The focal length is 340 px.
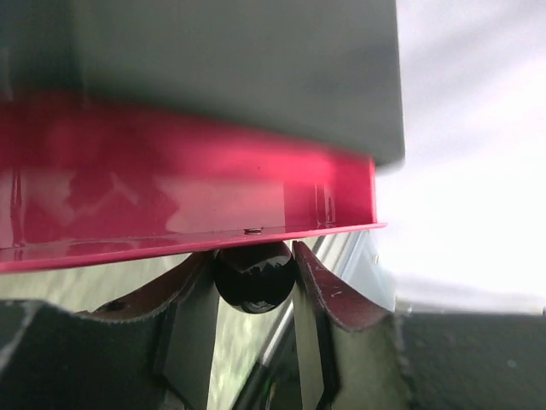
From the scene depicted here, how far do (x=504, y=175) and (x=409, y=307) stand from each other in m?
0.344

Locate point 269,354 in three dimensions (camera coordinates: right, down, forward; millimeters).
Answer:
(-3, 155, 352)

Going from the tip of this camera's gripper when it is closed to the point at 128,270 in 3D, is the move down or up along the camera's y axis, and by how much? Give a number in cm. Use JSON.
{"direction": "down", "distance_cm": 2.9}

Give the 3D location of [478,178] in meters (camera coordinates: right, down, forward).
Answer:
(0.244, -0.033, 0.391)

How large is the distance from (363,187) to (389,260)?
45.1 cm

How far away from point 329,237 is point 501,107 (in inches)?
9.47

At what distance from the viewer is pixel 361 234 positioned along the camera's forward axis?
20.50 inches

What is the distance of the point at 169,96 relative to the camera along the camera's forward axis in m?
0.065

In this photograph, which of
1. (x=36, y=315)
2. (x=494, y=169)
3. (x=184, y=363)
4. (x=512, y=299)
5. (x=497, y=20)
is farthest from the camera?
(x=512, y=299)

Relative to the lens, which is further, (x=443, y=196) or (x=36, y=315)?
(x=443, y=196)

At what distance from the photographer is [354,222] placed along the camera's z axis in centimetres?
17.9

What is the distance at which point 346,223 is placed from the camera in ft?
0.597

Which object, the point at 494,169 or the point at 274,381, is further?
the point at 494,169

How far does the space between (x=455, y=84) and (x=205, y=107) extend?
33.7 centimetres

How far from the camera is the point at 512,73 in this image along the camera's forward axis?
300mm

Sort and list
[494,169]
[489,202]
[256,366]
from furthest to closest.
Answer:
[489,202]
[494,169]
[256,366]

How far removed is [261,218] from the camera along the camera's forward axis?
0.170 metres

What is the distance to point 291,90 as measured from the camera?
95 mm

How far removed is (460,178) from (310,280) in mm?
381

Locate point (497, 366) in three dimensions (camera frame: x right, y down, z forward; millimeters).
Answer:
(20, 14, 30)

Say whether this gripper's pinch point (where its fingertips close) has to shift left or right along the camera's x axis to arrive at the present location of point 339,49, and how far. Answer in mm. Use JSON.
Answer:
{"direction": "right", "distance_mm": 30}

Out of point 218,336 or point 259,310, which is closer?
point 259,310

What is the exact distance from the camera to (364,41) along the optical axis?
0.430 feet

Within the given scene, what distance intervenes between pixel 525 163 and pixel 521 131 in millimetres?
41

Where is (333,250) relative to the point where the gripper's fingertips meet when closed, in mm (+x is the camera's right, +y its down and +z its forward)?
(91, 42, 309)

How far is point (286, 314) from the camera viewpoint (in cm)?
37.9

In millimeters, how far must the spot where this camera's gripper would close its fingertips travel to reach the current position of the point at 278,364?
253
